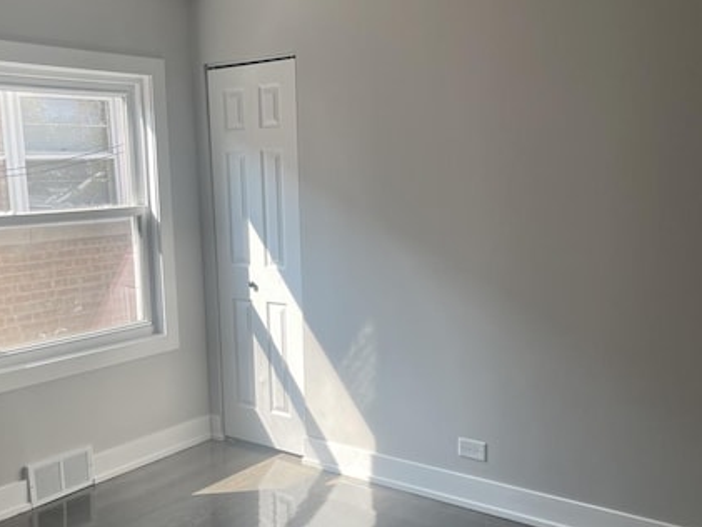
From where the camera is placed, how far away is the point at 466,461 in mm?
3636

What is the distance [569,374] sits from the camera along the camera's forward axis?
331cm

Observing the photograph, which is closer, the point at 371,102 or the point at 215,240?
the point at 371,102

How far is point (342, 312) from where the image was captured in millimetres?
3944

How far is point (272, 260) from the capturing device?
4213 mm

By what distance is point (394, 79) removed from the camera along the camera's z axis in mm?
3624

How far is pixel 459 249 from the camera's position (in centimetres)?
353

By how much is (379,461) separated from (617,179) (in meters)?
1.74

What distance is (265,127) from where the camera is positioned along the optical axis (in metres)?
4.11

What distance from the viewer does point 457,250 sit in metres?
3.53

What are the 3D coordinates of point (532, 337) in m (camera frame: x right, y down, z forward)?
(0.75, 0.31, 3.38)

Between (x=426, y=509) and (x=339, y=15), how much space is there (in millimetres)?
2298

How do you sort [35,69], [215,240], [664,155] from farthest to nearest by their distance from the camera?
1. [215,240]
2. [35,69]
3. [664,155]

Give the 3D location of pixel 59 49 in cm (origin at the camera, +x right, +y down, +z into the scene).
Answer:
(-136, -100, 365)

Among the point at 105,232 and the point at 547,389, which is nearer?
the point at 547,389

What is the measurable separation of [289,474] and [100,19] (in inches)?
96.6

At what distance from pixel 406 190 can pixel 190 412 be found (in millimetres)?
1846

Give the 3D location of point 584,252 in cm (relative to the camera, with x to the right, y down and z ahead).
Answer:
(91, -4, 322)

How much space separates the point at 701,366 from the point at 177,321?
2603 millimetres

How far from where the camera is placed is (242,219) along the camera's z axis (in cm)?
432

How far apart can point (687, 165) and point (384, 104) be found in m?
1.32

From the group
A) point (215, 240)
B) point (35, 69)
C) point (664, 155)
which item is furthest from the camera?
point (215, 240)

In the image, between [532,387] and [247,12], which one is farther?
[247,12]
